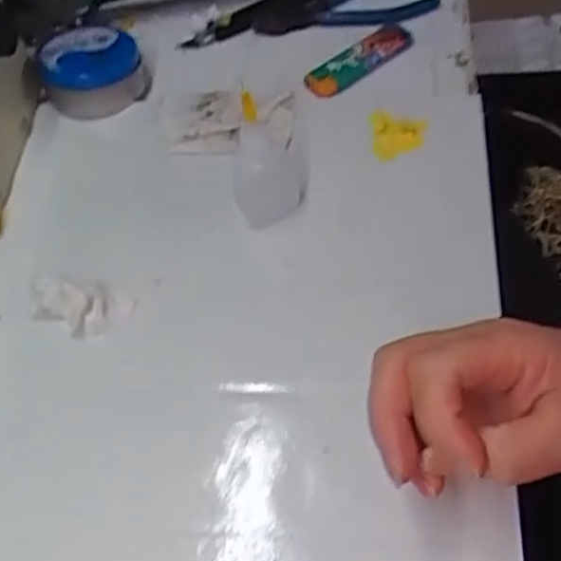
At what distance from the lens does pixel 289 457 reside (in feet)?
1.147

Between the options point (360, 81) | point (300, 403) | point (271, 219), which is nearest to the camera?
point (300, 403)

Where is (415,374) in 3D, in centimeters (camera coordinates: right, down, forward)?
(5.0, 3.5, 28.1)

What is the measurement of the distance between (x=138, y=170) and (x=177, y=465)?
0.180m

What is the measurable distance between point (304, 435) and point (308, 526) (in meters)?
0.041

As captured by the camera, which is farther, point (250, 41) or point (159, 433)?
point (250, 41)

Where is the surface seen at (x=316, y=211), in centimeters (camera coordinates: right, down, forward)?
(2.1, -4.0, 42.9)

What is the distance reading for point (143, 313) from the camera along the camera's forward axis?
402 millimetres

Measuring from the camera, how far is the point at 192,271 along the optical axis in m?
0.416

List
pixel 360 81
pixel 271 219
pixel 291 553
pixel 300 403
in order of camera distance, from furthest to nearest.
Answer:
1. pixel 360 81
2. pixel 271 219
3. pixel 300 403
4. pixel 291 553

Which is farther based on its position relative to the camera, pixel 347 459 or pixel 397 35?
pixel 397 35

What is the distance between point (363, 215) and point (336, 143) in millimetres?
44

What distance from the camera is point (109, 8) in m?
0.488

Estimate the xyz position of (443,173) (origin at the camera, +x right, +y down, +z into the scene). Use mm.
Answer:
(95, -63, 438)

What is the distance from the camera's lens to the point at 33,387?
390 mm

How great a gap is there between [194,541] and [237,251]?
155 millimetres

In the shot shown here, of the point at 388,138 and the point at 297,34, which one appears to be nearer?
the point at 388,138

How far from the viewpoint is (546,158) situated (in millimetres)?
729

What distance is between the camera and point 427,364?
0.920 feet

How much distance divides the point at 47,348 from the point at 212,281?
3.63 inches

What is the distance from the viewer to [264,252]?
16.57 inches

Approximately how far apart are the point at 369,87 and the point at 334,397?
20.5 centimetres

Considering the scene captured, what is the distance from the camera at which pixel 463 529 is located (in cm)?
32.0
